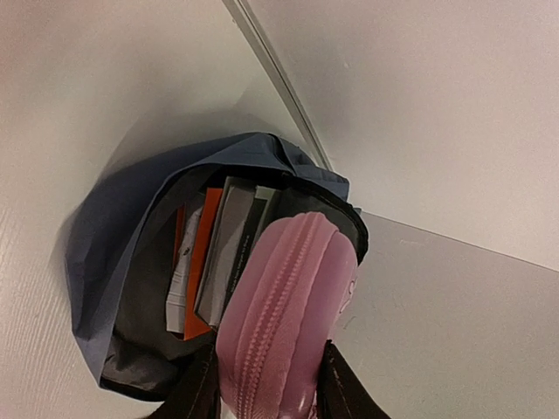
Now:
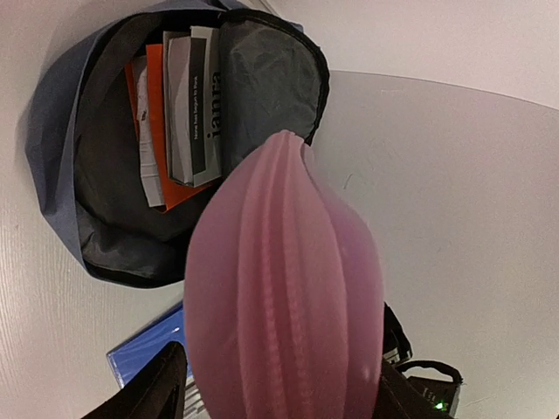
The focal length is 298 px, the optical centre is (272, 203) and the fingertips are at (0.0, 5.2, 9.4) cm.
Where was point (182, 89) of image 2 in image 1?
[232, 242]
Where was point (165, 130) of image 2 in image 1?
[203, 270]
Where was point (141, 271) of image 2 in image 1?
[143, 386]
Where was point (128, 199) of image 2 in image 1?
[148, 318]
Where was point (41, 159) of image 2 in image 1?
[82, 278]
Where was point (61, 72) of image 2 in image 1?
[118, 191]
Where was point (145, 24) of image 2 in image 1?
[213, 167]
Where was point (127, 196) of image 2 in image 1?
[147, 315]
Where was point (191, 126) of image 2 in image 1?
[231, 279]
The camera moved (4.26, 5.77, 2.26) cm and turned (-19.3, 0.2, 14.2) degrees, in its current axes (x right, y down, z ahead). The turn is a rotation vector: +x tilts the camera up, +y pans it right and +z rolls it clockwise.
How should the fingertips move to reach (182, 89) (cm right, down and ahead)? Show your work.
Same point in image 1: (232, 242)
Lens distortion: too large to triangulate
Depth ≈ 25.1 cm
Right of the camera ≈ -8.2 cm
Down from the camera ≈ -10.5 cm
From the fingertips = (right, down, depth) − fingertips = (-8.2, -10.5, 25.1) − (0.0, 5.2, 9.4) = (-8.2, -15.7, 15.7) cm
Between the fingers? no
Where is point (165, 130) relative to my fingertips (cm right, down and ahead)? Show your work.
Same point in image 1: (203, 270)
Lens distortion: too large to triangulate
Depth ≈ 28.2 cm
Right of the camera ≈ -10.8 cm
Down from the camera ≈ -7.4 cm
From the fingertips = (right, down, depth) − fingertips = (-10.8, -7.4, 28.2) − (0.0, 5.2, 9.4) = (-10.8, -12.6, 18.8) cm
Between the fingers? no
